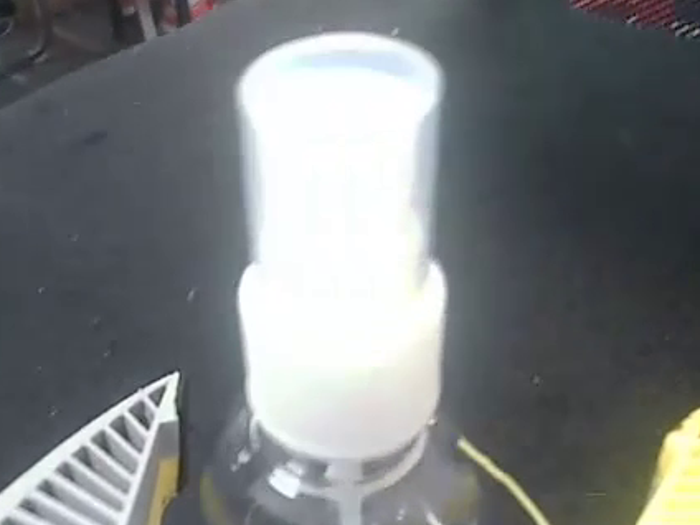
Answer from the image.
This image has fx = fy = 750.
Along the optical axis, point x=542, y=248 is offset behind point x=53, y=443 by 6.5 centimeters.
Point x=53, y=443 lies at a distance from point x=174, y=360 of about 4.6 centimeters.
From the look of it, point x=524, y=293 is 26.8 centimeters from the camera.
In this photo, of point x=118, y=195 and point x=174, y=360, the one closer to the camera is point x=174, y=360.
The direct distance between point x=590, y=248 and point x=118, y=195 works out to 19.4 centimeters.
From where the picture was taken, point x=590, y=248 is about 28.5 centimeters away.
The estimated distance from point x=542, y=248 to point x=121, y=255 is 16.1 centimeters.
